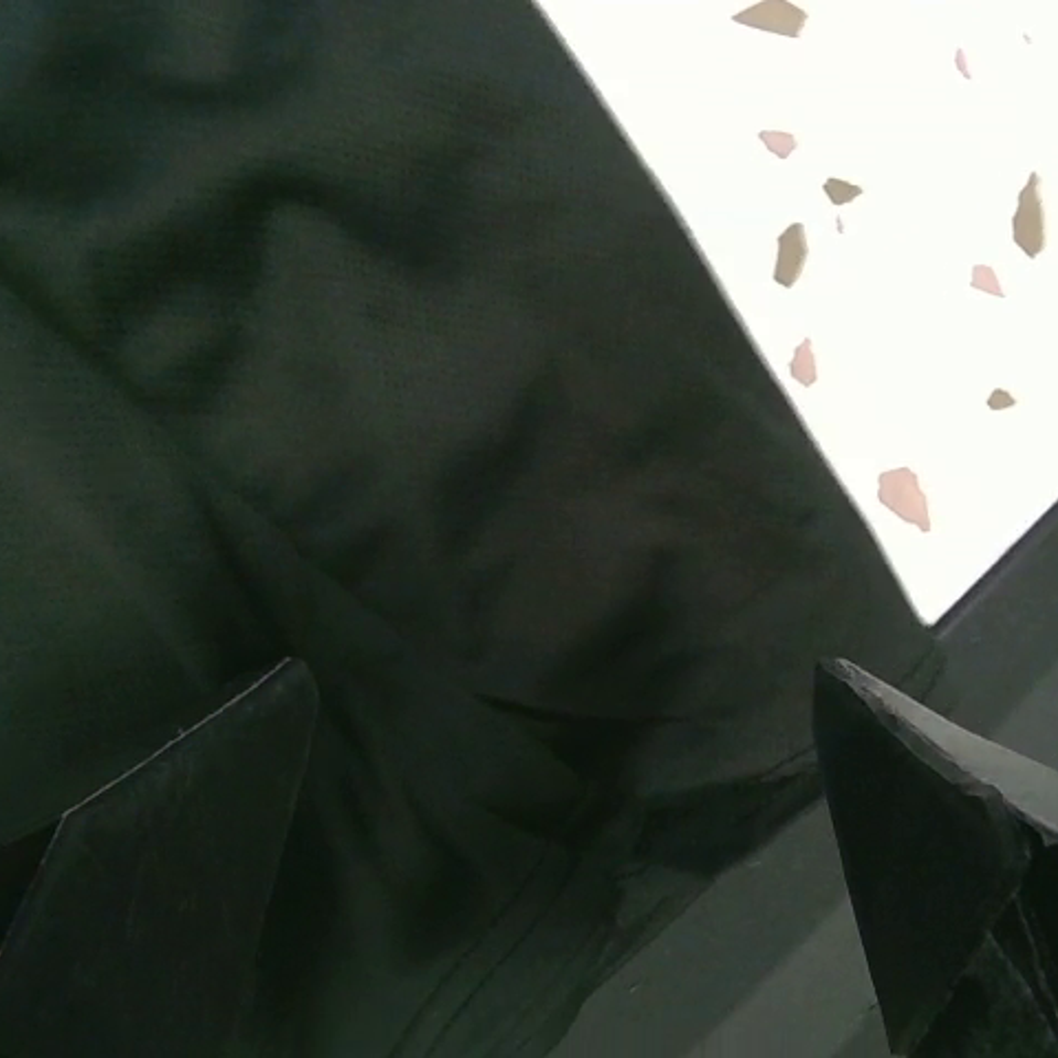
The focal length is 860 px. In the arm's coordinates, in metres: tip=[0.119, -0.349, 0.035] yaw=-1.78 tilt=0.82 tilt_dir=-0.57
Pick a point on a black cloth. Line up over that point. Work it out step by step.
Black cloth: pixel (316, 342)
Going straight down, the gripper lands at: (534, 659)
Error right in the picture: about -0.038 m
Error up in the picture: about 0.056 m
Picture right, in the arm's axes = (cos(yaw), sin(yaw)) = (cos(-1.78), sin(-1.78)) = (-0.208, -0.978)
Picture up, in the arm's axes = (-sin(yaw), cos(yaw)) = (0.978, -0.208)
Move = error right * picture right + error up * picture up = -0.038 * (-0.208, -0.978) + 0.056 * (0.978, -0.208) = (0.063, 0.026) m
New position = tip + move = (0.119, -0.349) + (0.063, 0.026) = (0.182, -0.323) m
Length of the move = sqrt(0.063^2 + 0.026^2) = 0.068 m
Already lined up (within 0.02 m)? 0.068 >= 0.02, so no
